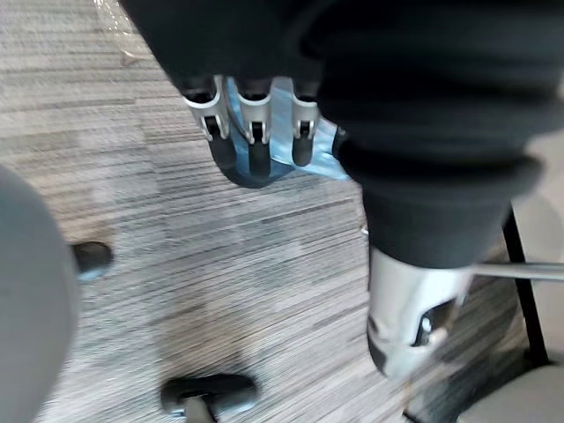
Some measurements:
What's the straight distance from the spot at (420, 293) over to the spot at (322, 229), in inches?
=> 24.3in
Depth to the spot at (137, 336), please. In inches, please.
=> 19.0in
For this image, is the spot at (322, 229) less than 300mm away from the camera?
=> No
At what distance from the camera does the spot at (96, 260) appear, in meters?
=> 0.440m
